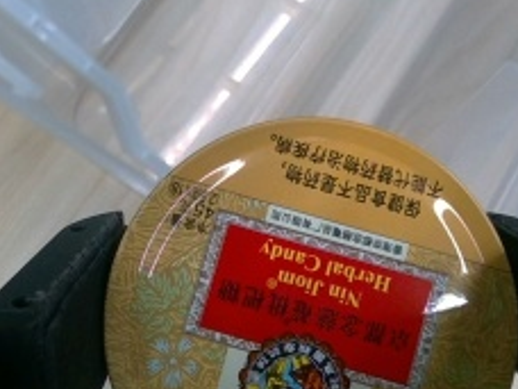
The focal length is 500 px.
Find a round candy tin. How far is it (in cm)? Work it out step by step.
Position in the image: (310, 319)
Endpoints: (110, 301), (514, 301)
Size in the image = 514 - 110 = 404 px
Physical size ≈ 6.6 cm
Depth = focal length * physical size / size in the image = 500 * 6.6 / 404 = 8.2 cm
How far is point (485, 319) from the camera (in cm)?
8.0
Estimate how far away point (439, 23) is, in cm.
26.4
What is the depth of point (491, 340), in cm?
8.0
